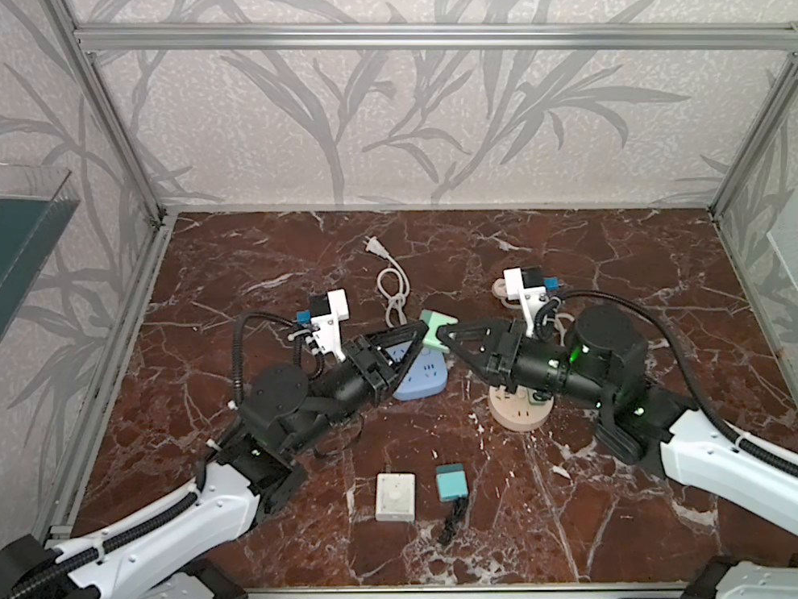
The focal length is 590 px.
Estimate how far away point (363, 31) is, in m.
0.969
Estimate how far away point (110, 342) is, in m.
1.095
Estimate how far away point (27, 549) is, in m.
0.442
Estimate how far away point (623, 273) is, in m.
1.145
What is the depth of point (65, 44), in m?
0.947
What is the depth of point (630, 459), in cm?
59.0
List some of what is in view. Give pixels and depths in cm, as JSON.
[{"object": "white charger adapter", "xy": [395, 496], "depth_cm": 84.0}, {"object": "teal charger adapter", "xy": [451, 479], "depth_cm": 86.6}, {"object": "black coiled small cable", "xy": [460, 505], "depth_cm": 84.2}]
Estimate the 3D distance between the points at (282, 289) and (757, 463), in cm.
82.0
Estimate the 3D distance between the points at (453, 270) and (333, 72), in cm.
42.5
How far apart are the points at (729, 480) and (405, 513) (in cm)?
45.0
